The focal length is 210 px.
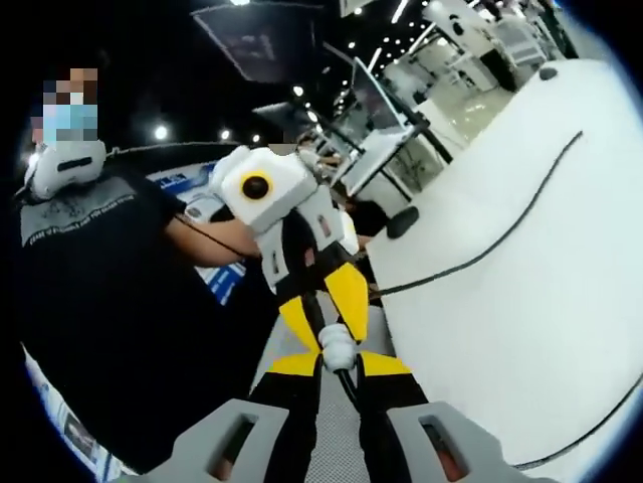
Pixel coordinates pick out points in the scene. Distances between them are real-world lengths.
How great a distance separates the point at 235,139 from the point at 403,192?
257.9 cm

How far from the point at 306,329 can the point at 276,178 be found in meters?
0.115

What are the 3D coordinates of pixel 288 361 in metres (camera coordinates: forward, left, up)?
(0.089, 0.020, -0.053)

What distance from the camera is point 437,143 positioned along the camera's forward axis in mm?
590

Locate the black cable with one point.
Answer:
[352, 387]

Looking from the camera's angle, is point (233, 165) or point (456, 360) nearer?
point (233, 165)

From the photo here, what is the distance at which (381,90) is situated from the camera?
1.328ft

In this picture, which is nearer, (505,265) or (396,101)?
(505,265)

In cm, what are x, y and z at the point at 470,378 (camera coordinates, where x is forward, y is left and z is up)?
(16.4, -15.3, -14.1)

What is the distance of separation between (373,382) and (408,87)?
552.1 cm

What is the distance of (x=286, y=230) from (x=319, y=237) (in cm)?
4.6

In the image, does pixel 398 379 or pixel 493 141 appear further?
pixel 493 141

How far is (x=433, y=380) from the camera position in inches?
7.87

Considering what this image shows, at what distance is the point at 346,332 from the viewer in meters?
0.121

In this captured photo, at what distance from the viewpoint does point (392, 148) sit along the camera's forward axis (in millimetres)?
497

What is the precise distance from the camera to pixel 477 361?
0.171 meters

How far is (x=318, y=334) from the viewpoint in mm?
126

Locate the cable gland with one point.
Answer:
(339,349)

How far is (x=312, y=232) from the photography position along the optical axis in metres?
0.168
